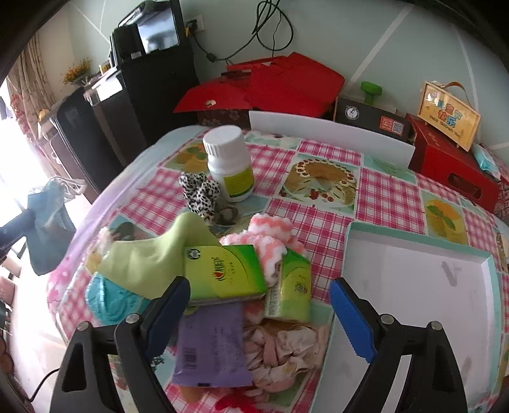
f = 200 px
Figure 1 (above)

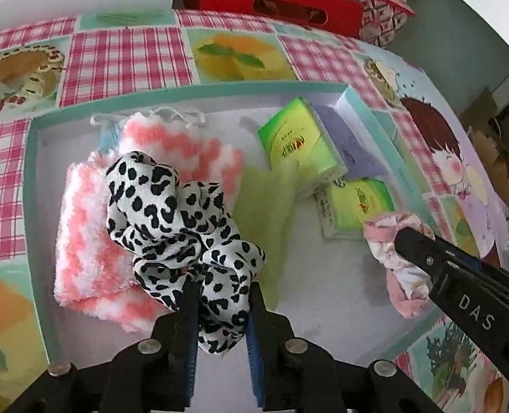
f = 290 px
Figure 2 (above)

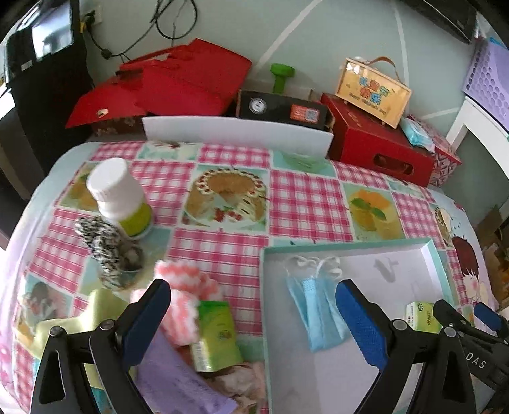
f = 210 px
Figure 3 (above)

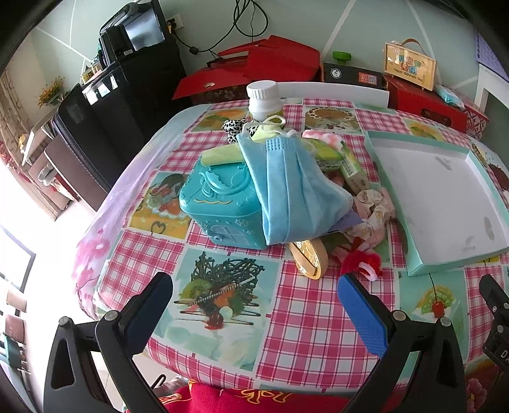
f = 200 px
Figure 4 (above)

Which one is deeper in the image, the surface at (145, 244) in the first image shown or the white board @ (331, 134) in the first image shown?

the white board @ (331, 134) in the first image shown

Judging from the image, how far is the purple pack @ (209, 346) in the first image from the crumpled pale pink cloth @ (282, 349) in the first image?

6 centimeters

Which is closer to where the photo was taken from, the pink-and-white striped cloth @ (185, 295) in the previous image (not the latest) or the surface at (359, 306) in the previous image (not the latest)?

the surface at (359, 306) in the previous image (not the latest)

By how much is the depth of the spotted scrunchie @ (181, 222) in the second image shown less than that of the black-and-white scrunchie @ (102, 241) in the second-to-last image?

7 centimeters

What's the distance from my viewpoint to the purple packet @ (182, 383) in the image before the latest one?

11 centimeters

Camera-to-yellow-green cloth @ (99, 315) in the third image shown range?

10 centimeters

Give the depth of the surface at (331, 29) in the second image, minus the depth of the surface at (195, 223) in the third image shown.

21 centimeters

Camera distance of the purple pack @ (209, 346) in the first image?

13 centimeters

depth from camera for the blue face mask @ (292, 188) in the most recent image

13 centimeters

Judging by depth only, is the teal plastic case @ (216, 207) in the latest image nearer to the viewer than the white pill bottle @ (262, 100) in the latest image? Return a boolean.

true

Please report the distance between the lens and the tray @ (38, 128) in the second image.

16 centimeters

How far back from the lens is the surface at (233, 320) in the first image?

14 centimeters

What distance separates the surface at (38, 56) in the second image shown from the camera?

21 centimeters

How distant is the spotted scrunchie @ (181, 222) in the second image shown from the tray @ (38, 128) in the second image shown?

15 centimeters

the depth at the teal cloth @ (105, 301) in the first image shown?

11 centimeters

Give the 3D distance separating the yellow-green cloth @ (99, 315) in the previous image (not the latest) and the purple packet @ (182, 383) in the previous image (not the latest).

8 centimeters

